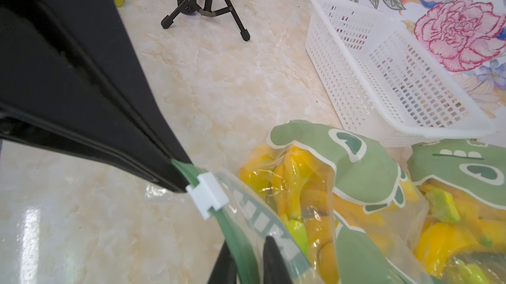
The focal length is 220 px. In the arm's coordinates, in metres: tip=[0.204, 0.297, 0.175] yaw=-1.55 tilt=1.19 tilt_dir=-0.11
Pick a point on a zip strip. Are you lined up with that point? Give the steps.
Zip strip: pixel (231, 228)
Going straight down, the gripper lands at: (254, 251)
Gap right in the image ≈ -0.014 m
Gap up in the image ≈ 0.003 m
Image right, in the arm's axes = (cos(yaw), sin(yaw)) = (cos(-1.55), sin(-1.55)) = (0.021, -1.000)
Image up, in the arm's axes = (-sin(yaw), cos(yaw)) = (1.000, 0.021)
Move = gap right × image right + gap up × image up = -0.014 × (0.021, -1.000) + 0.003 × (1.000, 0.021) = (0.003, 0.014) m
New position = tip + move = (0.204, 0.297) + (0.003, 0.014) = (0.207, 0.311) m
Distance to move = √(0.003² + 0.014²) = 0.014 m
Lined up (within 0.02 m)? 0.014 < 0.02, so yes
